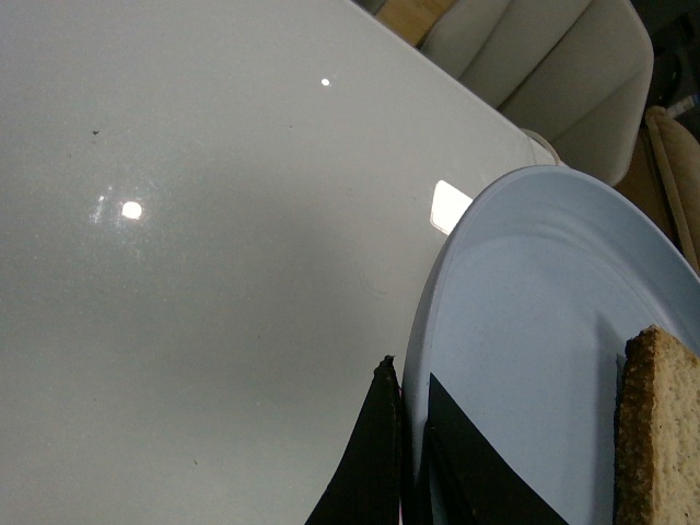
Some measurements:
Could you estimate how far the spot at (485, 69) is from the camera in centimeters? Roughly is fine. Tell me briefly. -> The depth of the spot at (485, 69) is 77cm.
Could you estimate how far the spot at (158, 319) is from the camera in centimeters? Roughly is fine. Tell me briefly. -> The depth of the spot at (158, 319) is 30cm.
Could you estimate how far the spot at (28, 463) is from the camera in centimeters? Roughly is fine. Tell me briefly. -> The depth of the spot at (28, 463) is 24cm.
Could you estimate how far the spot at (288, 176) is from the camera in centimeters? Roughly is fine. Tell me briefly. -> The depth of the spot at (288, 176) is 41cm.
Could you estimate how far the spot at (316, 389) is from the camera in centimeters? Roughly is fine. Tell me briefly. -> The depth of the spot at (316, 389) is 35cm.
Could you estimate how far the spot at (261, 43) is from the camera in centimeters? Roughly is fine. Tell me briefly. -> The depth of the spot at (261, 43) is 46cm.
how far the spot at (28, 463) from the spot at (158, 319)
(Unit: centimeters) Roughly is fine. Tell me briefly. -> The real-world distance between the spot at (28, 463) and the spot at (158, 319) is approximately 11cm.
